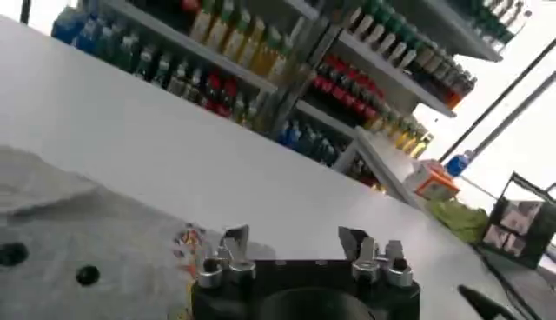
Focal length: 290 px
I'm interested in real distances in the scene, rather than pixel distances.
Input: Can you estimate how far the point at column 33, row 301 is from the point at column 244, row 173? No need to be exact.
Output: 30 cm
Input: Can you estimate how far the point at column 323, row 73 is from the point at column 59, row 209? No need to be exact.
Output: 125 cm
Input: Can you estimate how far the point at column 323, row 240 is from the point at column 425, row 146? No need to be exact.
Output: 149 cm
